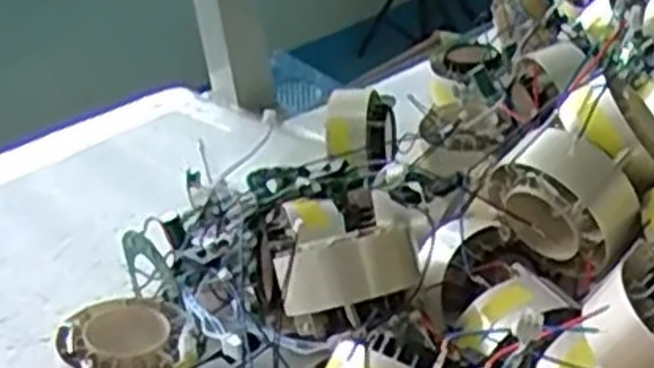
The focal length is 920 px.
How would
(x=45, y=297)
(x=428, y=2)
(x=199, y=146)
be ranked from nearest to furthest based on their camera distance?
(x=45, y=297), (x=199, y=146), (x=428, y=2)

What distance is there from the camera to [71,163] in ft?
2.285

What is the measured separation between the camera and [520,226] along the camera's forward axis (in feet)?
1.405

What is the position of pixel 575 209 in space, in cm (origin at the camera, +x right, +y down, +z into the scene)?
(10.7, 1.1, 39.2)

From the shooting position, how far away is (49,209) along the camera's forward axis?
2.130ft

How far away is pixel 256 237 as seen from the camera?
1.669 ft

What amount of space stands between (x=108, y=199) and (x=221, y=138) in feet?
0.390

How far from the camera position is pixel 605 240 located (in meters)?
0.395

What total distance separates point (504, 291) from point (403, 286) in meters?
0.046

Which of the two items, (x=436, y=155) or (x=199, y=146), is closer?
(x=436, y=155)

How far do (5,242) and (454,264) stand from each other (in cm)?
32.1

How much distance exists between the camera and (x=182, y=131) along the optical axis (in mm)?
755

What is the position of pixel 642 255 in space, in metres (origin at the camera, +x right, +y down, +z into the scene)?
(0.123, 0.028, 0.355)

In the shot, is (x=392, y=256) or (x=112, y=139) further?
(x=112, y=139)

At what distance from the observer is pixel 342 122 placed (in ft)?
1.884

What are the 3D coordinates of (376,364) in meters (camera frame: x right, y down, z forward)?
(0.018, 0.065, 0.332)

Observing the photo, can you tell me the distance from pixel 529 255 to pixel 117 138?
0.416 metres

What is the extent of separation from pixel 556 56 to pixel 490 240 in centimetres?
14.3

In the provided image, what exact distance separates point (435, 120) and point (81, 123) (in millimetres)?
309

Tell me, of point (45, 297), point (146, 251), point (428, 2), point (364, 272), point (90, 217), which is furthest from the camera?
point (428, 2)

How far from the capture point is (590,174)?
392mm

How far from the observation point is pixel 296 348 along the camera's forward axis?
1.433ft

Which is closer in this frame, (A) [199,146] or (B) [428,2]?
(A) [199,146]
